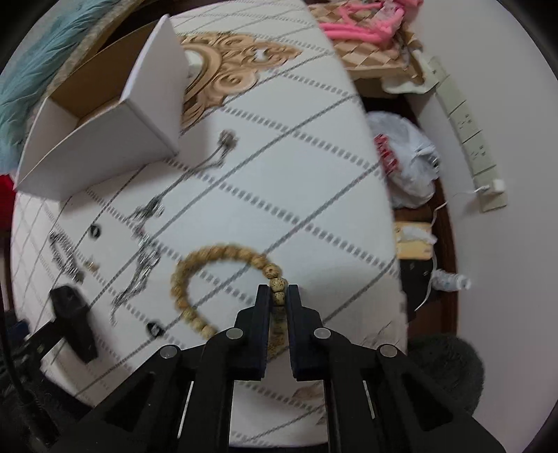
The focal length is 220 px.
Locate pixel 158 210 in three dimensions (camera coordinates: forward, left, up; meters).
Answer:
(0.138, 0.086, 0.019)

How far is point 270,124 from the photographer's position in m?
0.14

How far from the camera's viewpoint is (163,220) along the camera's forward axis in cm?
13.7

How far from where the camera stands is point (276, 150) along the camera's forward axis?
0.14m

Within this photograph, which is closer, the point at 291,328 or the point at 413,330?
the point at 291,328

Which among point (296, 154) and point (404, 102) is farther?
point (404, 102)

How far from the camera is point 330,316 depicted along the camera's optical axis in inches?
4.94

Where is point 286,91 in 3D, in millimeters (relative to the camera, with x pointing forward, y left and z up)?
(144, -7, 116)

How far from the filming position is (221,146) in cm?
14.1

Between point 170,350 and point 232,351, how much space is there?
0.02 metres

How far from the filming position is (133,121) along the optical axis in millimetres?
92

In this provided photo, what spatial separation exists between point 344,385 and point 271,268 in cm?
8.4

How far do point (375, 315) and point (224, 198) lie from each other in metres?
0.12

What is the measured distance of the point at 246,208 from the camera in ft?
0.44

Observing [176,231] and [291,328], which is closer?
[291,328]

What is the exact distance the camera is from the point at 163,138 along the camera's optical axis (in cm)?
12.1

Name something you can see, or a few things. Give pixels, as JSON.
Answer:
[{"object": "tan wooden bead bracelet", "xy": [223, 253]}]

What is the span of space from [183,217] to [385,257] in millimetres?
136
